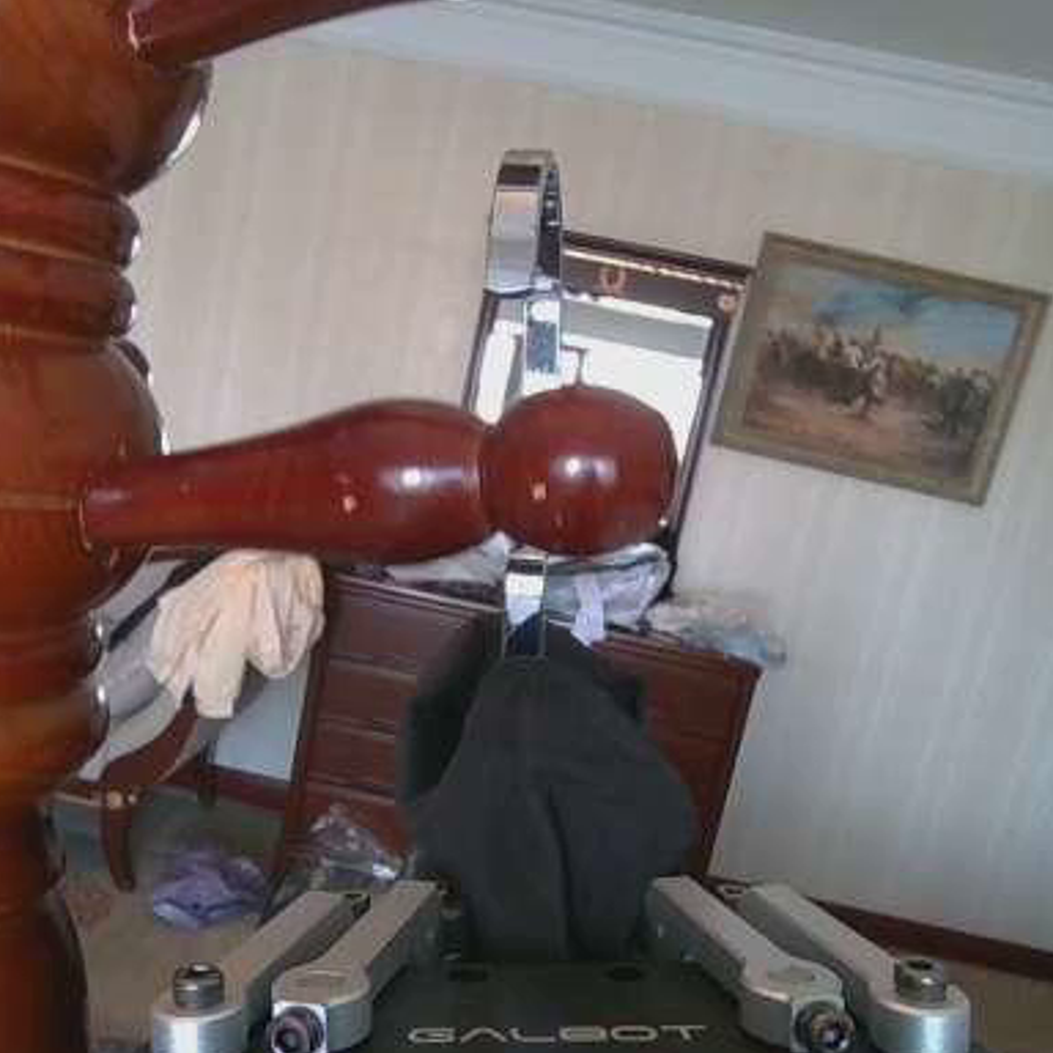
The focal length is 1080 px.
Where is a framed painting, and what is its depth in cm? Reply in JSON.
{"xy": [878, 368], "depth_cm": 311.2}
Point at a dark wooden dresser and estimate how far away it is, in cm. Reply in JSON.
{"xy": [390, 629], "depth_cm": 288.0}
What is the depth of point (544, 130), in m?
3.085
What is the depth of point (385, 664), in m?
2.900
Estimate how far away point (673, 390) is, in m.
3.119
